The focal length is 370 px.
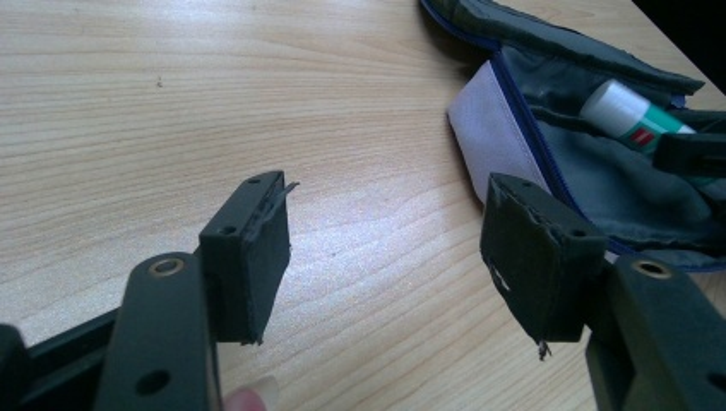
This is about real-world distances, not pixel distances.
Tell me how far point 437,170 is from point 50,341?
0.551 feet

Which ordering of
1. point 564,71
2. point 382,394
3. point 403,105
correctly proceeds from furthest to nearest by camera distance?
point 564,71 → point 403,105 → point 382,394

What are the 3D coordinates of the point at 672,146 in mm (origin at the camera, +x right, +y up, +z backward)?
(178, 34, -212)

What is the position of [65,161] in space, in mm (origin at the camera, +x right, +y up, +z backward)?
(-103, 15, -128)

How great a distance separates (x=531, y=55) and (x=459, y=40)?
2.33 inches

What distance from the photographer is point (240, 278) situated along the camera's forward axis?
74 millimetres

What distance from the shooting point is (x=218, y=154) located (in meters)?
0.152

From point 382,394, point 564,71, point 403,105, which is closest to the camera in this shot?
point 382,394

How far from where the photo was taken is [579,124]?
10.19 inches

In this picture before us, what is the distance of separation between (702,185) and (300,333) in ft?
1.035

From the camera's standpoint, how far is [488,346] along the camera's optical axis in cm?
15.5

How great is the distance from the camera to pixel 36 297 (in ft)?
0.351

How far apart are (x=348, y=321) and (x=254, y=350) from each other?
35mm

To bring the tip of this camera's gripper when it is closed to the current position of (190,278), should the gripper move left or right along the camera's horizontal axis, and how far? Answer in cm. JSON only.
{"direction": "left", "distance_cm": 3.6}

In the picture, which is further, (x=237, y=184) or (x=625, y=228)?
(x=625, y=228)

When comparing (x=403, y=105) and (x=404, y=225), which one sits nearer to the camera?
(x=404, y=225)

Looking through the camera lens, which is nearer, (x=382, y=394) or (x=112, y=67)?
(x=382, y=394)

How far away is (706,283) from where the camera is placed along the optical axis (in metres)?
0.236

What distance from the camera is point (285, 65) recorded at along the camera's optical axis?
0.628 ft

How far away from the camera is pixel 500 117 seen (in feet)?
0.603

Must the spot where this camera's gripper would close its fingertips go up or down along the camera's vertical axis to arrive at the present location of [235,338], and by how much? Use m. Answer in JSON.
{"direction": "down", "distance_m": 0.033}

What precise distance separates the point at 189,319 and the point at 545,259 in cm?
6.8

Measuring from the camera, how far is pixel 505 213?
0.305 ft

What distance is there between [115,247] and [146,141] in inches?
1.75

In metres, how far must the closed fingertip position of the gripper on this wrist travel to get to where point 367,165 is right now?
0.073

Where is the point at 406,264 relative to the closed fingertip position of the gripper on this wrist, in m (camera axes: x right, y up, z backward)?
(0.014, -0.030, -0.052)

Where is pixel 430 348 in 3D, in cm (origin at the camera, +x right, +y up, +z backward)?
(2.6, -5.6, -14.5)
